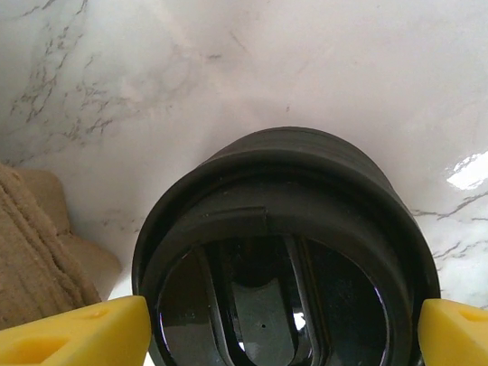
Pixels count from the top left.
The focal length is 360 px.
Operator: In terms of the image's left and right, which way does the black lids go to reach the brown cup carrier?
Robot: left
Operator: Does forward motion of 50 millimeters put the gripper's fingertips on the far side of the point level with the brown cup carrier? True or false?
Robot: true
